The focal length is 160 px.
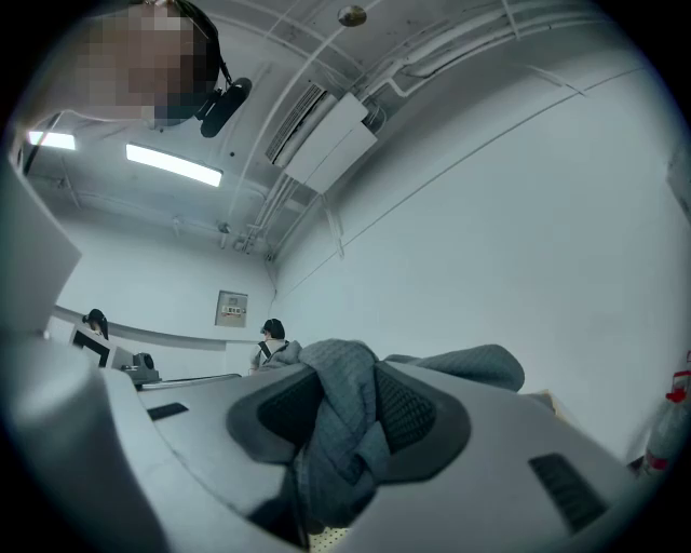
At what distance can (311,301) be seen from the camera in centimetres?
188.6

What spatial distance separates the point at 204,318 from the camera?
1.926 metres

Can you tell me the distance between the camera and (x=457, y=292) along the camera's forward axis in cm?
81.3

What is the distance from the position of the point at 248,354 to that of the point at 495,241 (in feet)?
10.207

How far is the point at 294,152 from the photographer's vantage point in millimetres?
1371

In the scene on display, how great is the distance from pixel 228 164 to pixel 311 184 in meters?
1.293

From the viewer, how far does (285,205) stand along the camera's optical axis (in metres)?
2.243

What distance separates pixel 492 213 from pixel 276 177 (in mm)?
2491

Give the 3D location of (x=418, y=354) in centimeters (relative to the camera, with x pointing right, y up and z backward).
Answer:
(43.3, -45.6, -89.7)

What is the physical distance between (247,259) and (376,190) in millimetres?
2534

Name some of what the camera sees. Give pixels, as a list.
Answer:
- cloth (346, 412)

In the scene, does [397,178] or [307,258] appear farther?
[307,258]

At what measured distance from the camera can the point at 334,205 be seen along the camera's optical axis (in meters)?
1.991

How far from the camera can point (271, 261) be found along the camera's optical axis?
3.069 meters

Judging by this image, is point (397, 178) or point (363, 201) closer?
point (397, 178)

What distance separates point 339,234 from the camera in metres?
1.742

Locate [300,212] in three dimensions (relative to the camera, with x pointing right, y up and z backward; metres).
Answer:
(-0.738, 1.072, -2.402)
